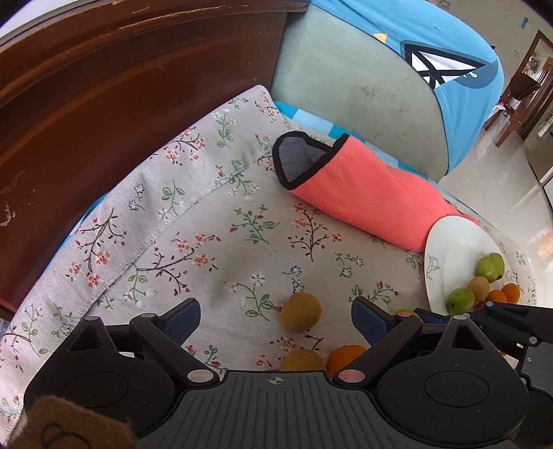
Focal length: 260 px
Question: How far is the dark wooden headboard at pixel <121, 86> from me, looking through this camera?
A: 20.1 centimeters
B: 13.6 centimeters
Answer: B: 13.6 centimeters

Question: distance from camera to the rolled coral towel at pixel <363, 193>?
A: 16.7 centimeters
B: 24.3 centimeters
Answer: B: 24.3 centimeters

Question: Depth-wise, the plate at pixel <449, 249> or the tan round fruit at pixel <300, 312>: which comes first?
A: the plate
B: the tan round fruit
Answer: B: the tan round fruit

